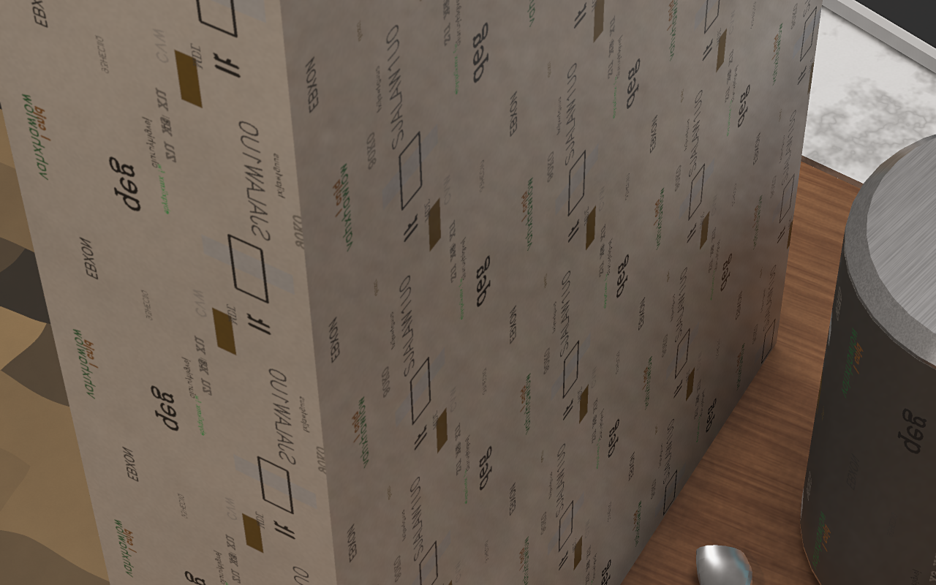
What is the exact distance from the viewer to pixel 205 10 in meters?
0.315

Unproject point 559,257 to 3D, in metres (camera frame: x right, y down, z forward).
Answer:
(0.017, -0.006, 0.444)

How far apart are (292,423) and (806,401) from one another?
0.264 m

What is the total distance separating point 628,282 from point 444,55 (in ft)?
0.454

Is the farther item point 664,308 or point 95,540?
point 95,540

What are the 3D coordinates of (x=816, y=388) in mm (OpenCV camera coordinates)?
(88, 24, 619)

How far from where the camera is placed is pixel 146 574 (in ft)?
1.457

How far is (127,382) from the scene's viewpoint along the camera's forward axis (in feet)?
1.301

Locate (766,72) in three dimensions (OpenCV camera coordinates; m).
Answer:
(0.063, -0.047, 0.518)

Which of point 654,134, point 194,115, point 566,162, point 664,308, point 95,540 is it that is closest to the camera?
point 194,115

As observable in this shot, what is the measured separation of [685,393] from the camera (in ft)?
1.852

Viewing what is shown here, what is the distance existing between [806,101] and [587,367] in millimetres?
106

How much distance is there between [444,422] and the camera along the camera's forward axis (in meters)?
0.423

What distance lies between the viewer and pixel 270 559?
0.414m

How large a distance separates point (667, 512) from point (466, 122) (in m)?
0.237

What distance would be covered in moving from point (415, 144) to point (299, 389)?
4.1 centimetres

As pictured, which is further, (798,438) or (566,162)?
(798,438)

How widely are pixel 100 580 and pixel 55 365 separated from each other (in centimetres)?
16.3

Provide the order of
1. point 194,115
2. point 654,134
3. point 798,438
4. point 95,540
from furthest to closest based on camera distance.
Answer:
1. point 95,540
2. point 798,438
3. point 654,134
4. point 194,115

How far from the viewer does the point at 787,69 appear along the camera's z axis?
0.532 m

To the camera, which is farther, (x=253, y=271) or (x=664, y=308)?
(x=664, y=308)

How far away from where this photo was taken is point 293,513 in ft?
1.305

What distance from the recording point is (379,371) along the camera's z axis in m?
0.386
